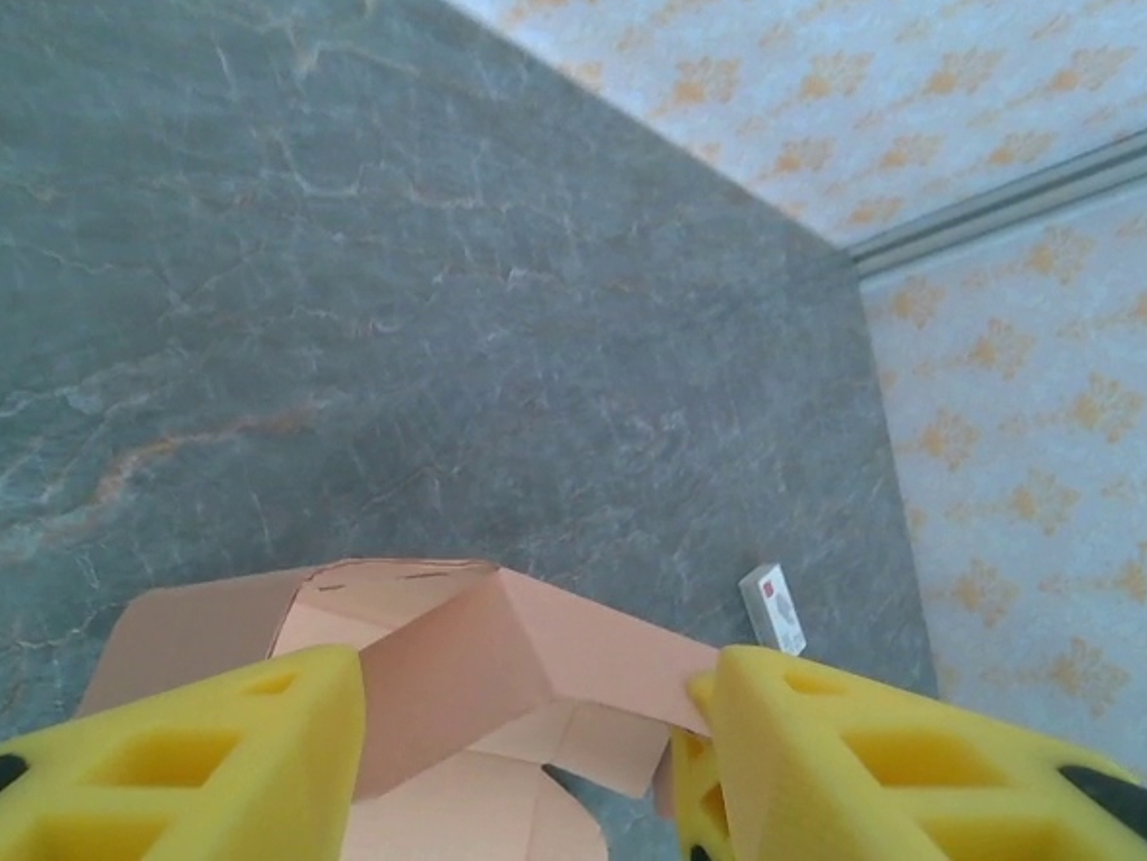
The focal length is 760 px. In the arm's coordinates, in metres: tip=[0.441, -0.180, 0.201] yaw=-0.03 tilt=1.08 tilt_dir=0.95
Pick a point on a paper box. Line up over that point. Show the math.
Paper box: pixel (500, 675)
Where the gripper would land: (73, 686)
Error right in the image ~ 0.036 m
Error up in the image ~ 0.001 m
Image right, in the arm's axes = (cos(yaw), sin(yaw)) = (cos(-0.03), sin(-0.03)) = (1.000, -0.030)
Image up, in the arm's axes = (-sin(yaw), cos(yaw)) = (0.030, 1.000)
Move = error right * image right + error up * image up = 0.036 * (1.000, -0.030) + 0.001 * (0.030, 1.000) = (0.036, 0.000) m
Target = tip + move = (0.441, -0.180) + (0.036, 0.000) = (0.477, -0.180) m
Length of the move = sqrt(0.036**2 + 0.000**2) = 0.036 m
Lined up before moving (within 0.02 m)? 0.036 >= 0.02, so no
